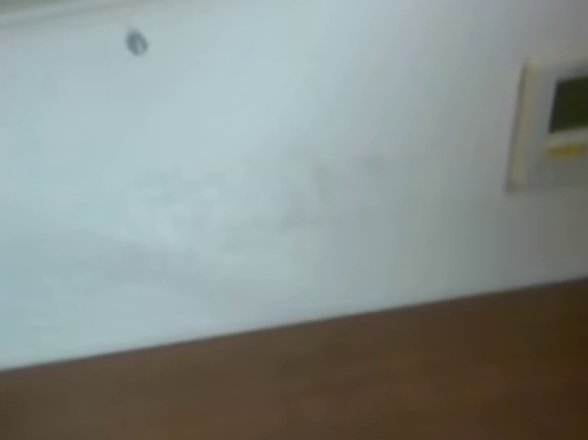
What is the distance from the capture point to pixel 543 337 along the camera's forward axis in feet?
2.180

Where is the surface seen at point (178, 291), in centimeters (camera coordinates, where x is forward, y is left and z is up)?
(64.6, 12.4, -7.7)

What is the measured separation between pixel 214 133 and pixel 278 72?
78 mm

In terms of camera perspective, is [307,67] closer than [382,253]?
Yes

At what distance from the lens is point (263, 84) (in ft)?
1.823

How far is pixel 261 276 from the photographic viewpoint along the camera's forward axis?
0.658m

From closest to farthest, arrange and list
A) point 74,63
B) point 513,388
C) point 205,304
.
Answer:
point 74,63 < point 513,388 < point 205,304

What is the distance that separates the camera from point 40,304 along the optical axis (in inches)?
24.33

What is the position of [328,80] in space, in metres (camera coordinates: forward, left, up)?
(0.567, -0.027, 0.124)

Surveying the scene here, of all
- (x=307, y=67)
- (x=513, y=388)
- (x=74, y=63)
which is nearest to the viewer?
(x=74, y=63)

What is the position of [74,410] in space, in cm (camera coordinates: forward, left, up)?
(59.4, 22.5, -19.6)

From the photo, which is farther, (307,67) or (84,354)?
(84,354)

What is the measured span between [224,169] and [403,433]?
0.293 m

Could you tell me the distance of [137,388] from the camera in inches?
24.36

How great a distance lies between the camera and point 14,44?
0.492 m

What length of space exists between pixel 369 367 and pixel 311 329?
83 mm

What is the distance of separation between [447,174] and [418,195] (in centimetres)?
3.3

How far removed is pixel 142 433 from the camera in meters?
0.566

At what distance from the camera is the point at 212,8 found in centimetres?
51.6

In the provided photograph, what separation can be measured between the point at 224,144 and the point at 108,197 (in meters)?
0.122

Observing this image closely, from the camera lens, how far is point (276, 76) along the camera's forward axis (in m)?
0.556

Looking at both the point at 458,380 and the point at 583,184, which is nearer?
the point at 458,380

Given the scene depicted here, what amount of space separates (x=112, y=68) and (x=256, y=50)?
125mm
